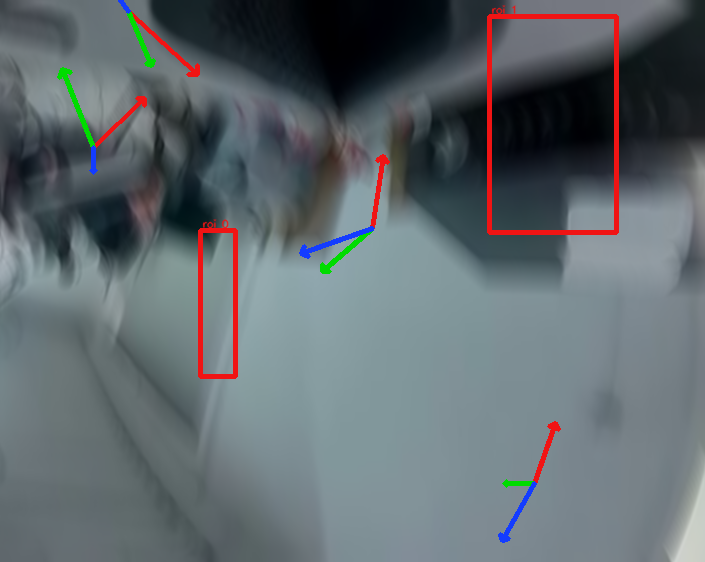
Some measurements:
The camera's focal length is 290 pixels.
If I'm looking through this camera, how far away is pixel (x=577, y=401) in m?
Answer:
0.85 metres
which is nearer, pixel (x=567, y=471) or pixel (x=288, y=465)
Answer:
pixel (x=567, y=471)
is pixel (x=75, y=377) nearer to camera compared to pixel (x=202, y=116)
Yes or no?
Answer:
no
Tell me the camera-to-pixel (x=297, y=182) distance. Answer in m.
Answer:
1.70 metres
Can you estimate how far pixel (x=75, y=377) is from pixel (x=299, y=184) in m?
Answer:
4.00 metres
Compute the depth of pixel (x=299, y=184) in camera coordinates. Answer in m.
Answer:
1.72 metres
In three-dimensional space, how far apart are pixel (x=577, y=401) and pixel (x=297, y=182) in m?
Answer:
1.72 metres
